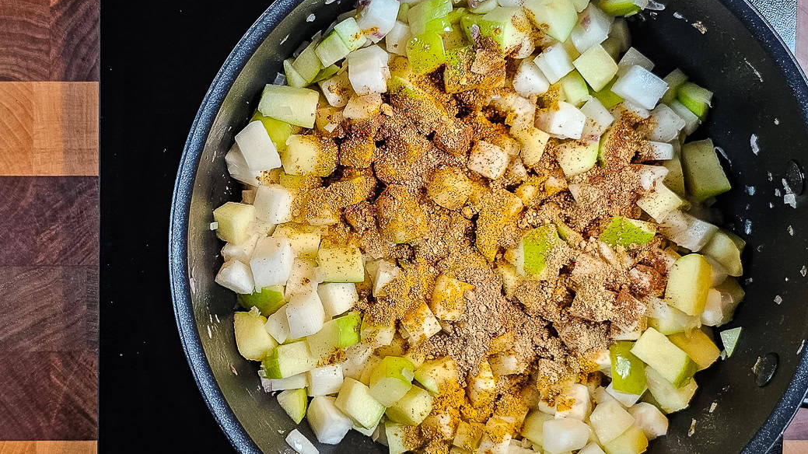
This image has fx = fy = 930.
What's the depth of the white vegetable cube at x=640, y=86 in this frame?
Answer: 37.8 centimetres
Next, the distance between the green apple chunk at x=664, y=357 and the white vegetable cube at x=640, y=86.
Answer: 11.1 centimetres
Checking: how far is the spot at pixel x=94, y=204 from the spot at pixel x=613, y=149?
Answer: 23.0 centimetres
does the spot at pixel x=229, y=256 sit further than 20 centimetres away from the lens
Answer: yes
